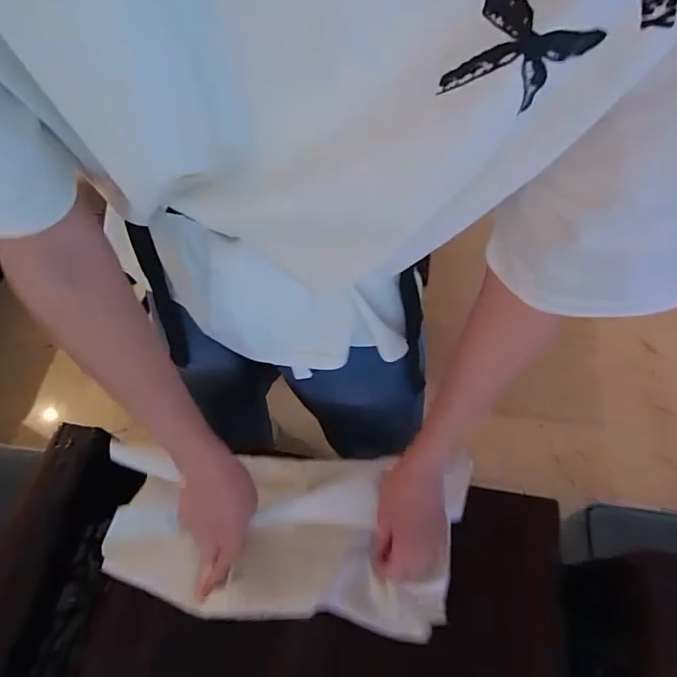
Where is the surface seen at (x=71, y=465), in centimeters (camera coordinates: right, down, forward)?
(-30.2, 14.3, 52.3)

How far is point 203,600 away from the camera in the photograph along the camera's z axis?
18.33 inches

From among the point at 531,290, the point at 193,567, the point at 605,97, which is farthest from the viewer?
the point at 193,567

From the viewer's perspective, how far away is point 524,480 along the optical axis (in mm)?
907

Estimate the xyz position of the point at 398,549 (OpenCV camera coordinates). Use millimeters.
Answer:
(57, 198, 434)

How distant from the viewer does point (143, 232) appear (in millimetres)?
409

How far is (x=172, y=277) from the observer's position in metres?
0.451

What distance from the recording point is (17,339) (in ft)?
4.992

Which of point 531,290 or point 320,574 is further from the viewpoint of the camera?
point 320,574

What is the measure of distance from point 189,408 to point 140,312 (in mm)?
98

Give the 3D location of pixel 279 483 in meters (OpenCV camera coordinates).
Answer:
(-0.067, 0.164, 0.525)

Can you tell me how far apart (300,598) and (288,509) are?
0.302 ft

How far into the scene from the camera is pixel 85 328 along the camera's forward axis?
305 mm

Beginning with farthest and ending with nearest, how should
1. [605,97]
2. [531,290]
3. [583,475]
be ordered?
[583,475], [531,290], [605,97]

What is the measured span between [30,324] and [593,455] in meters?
1.774

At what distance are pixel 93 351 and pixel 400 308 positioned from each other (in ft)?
0.828

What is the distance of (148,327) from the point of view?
0.351m

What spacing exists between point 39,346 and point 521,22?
5.911 ft

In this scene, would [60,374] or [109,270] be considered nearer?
[109,270]

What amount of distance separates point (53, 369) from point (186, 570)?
1.035 m

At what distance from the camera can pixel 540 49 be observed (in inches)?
5.64

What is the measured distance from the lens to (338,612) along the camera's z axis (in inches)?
17.41

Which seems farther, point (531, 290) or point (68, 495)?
point (68, 495)
